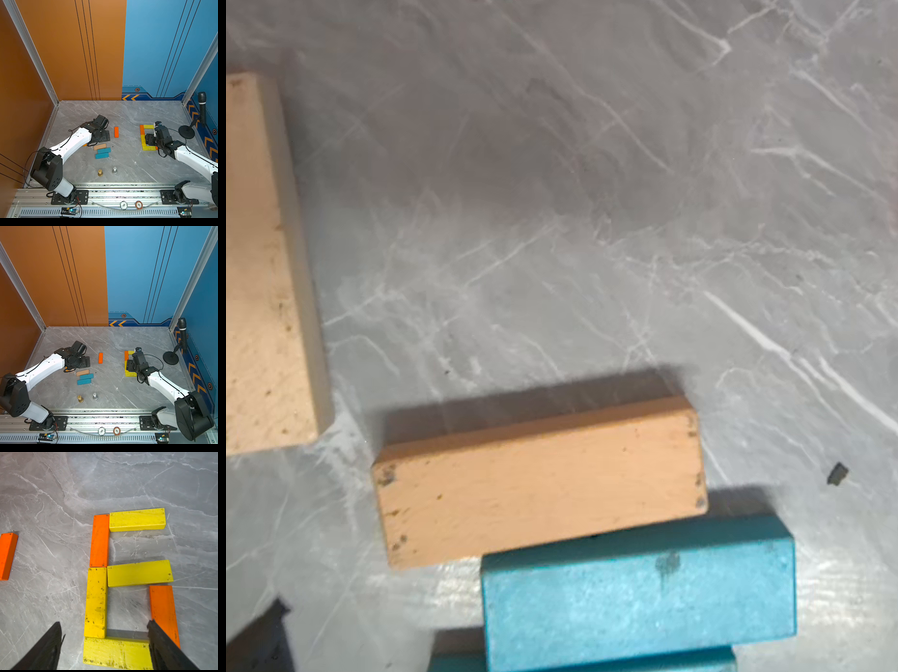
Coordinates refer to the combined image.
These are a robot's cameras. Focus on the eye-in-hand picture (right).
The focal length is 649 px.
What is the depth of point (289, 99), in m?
0.175
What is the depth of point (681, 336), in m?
0.192
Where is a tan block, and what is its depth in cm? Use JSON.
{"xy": [539, 482], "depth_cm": 17.8}
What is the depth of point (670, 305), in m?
0.191
